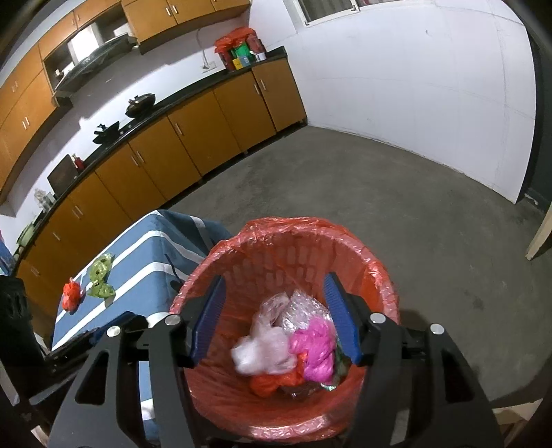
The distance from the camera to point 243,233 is 13 inches.
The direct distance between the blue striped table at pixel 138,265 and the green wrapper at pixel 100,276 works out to 6 inches.
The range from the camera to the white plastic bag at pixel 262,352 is 11 inches.
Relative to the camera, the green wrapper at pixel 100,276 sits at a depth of 15 inches.
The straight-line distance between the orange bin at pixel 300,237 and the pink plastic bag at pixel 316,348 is 7 inches.
